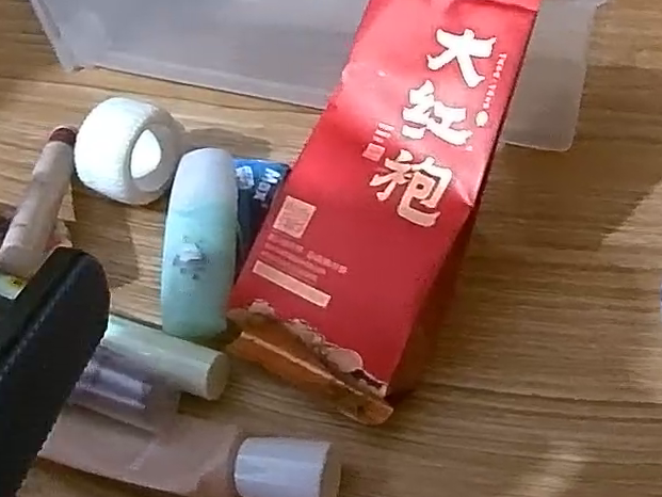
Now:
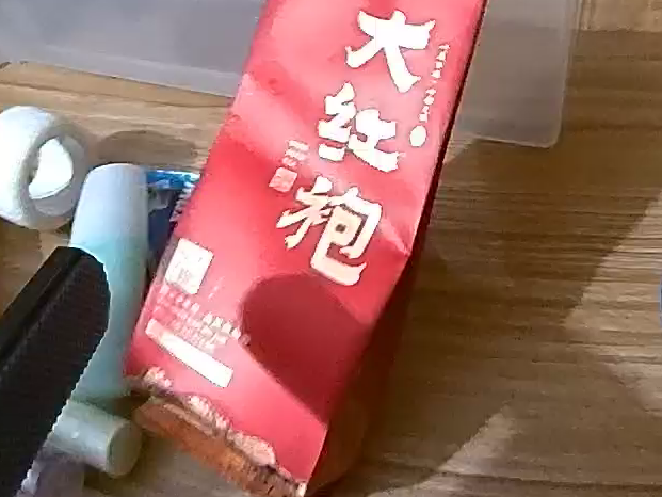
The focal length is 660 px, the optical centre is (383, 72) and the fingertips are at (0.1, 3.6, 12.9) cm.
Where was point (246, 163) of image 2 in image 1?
[343, 139]
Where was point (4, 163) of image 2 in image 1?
[109, 142]
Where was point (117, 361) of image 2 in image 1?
[217, 300]
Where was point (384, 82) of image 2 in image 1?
[456, 80]
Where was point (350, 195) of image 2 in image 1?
[427, 163]
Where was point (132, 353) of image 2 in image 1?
[236, 290]
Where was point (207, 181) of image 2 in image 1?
[309, 153]
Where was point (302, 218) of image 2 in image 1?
[389, 179]
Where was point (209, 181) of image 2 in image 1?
[311, 153]
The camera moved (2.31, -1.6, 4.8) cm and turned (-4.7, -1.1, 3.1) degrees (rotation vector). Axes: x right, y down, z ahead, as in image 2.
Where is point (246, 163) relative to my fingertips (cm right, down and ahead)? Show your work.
Match in image 1: (343, 139)
Lens distortion: small
With the camera's turn undone = (343, 139) rotated by (4.7, 1.1, -3.1) degrees = (358, 86)
Disparity in x = 358 - 246 = 112 px
Pixels from centre = 358 - 383 = -25 px
Depth = (focal length * move right - pixels from centre * move ahead) / disparity = (660 * 2.31 - (-25) * 4.8) / 112 = (1524.6 - (-120)) / 112 = 1644.6 / 112 = 14.7 cm
Right of the camera = (x - centre x) * depth / focal length = (246 - 383) * 14.7 / 660 = -3.1 cm
Down from the camera = (y - centre y) * depth / focal length = (163 - 72) * 14.7 / 660 = 2.0 cm
From the fingertips = (right, down, depth) - fingertips = (-3.1, 2.0, 14.7) - (0.1, 3.6, 12.9) = (-3.2, -1.6, 1.8) cm
Between the fingers? no
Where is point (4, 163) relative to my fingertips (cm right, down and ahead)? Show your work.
Match in image 1: (109, 142)
Lens distortion: too large to triangulate
Depth by eye ≈ 17.7 cm
Right of the camera ≈ -11.6 cm
Down from the camera ≈ 2.8 cm
From the fingertips = (right, down, depth) - fingertips = (-11.6, 2.8, 17.7) - (0.1, 3.6, 12.9) = (-11.7, -0.8, 4.8) cm
Between the fingers? no
